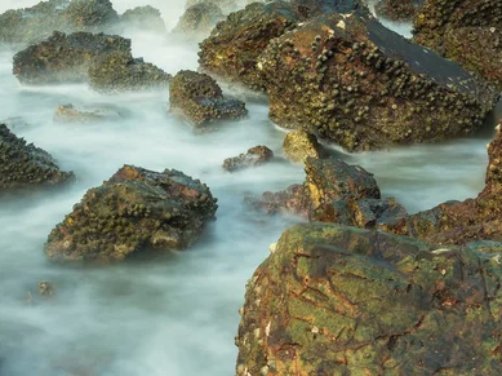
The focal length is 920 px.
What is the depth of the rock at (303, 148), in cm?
774.2
